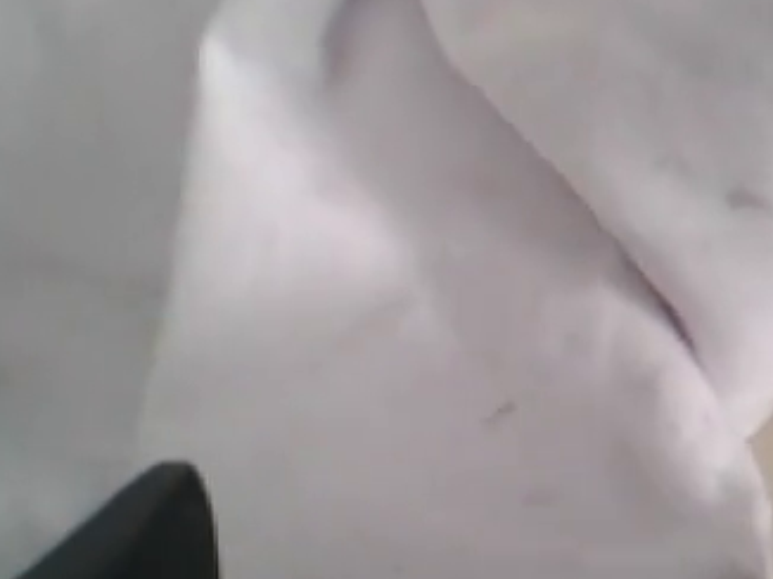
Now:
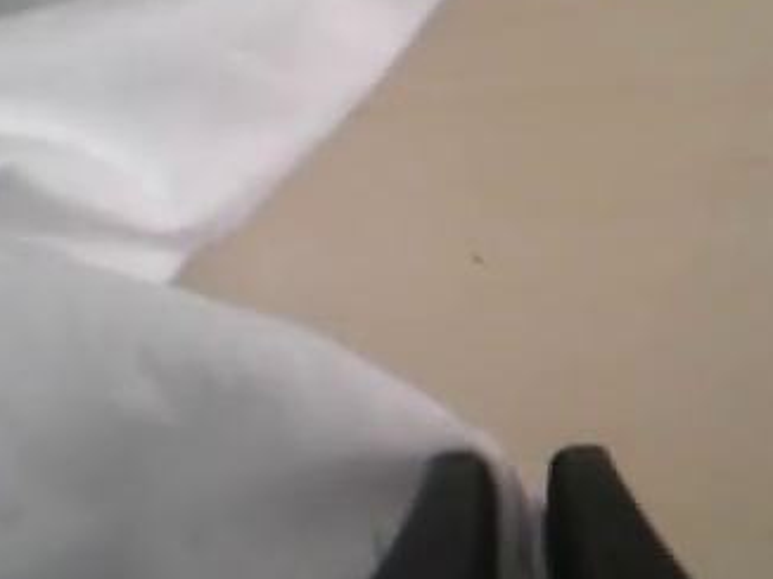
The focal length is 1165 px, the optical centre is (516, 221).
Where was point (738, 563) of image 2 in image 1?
out of view
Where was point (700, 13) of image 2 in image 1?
out of view
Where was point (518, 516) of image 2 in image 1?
on the gripper
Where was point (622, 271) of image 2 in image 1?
out of view
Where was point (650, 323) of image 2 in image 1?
out of view
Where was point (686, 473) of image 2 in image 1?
out of view
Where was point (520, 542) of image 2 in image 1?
on the gripper
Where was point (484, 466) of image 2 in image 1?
on the gripper
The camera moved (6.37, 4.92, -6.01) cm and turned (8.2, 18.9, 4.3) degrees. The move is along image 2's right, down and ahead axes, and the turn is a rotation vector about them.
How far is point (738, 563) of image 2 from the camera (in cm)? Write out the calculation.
Match in image 1: out of view, so can't triangulate
Depth by eye ≈ 22.8 cm
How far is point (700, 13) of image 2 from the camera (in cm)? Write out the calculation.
Match in image 1: out of view, so can't triangulate
Depth by eye ≈ 22.3 cm
